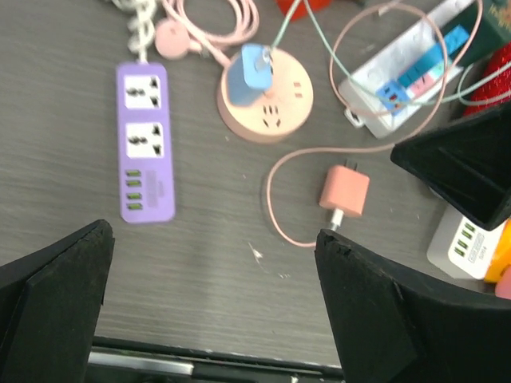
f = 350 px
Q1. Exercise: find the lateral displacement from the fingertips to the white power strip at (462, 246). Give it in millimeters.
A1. Right 262 millimeters.

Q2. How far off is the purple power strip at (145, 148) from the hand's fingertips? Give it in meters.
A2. 0.201 meters.

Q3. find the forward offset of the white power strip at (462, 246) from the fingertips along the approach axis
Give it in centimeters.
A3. 10.9 centimeters.

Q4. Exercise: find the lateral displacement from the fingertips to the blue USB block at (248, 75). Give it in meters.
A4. Right 0.028 meters.

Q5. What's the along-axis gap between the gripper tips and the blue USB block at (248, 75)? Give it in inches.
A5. 7.7 inches.

